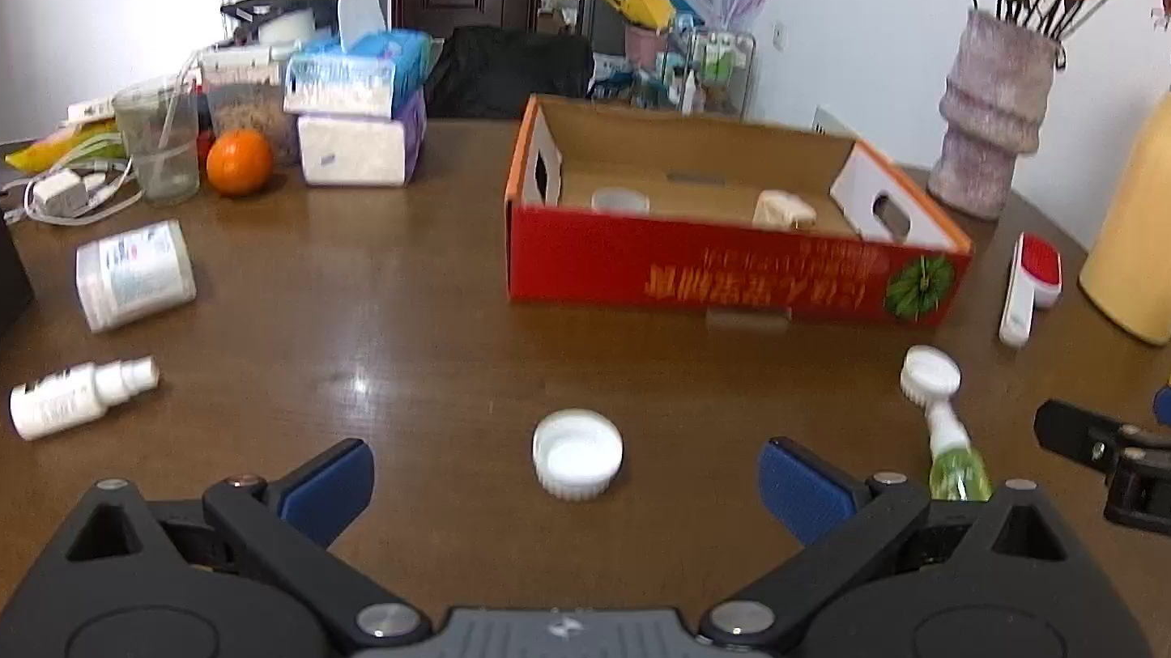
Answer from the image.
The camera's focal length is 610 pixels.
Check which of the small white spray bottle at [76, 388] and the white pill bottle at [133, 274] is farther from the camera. the white pill bottle
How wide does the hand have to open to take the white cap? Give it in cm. around 4 cm
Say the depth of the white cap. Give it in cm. around 26 cm
